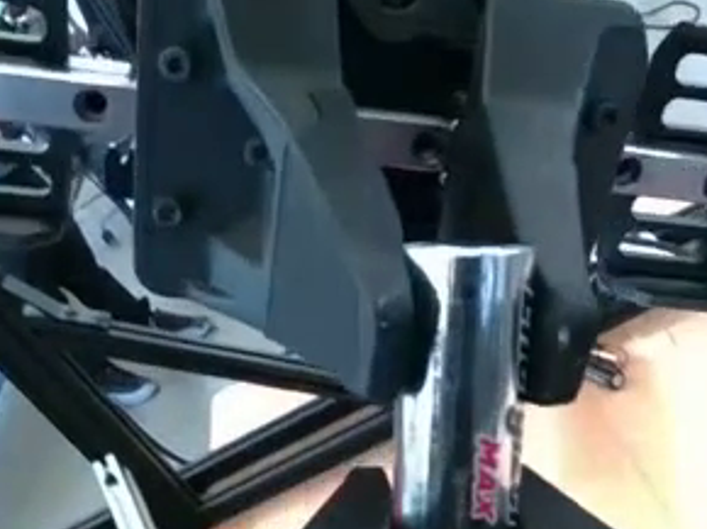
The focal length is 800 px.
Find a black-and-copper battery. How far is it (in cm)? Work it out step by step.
Pixel: (457, 415)
Edges: (395, 464), (516, 471)
Apparent span = sqrt((516 - 395)**2 + (471 - 464)**2) = 121 px
True span ~ 1.3 cm
Distance from the camera = focal length * true span / apparent span = 800 * 1.3 / 121 = 8.6 cm
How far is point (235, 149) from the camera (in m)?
0.13
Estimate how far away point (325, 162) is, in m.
0.10
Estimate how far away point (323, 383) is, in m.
0.63
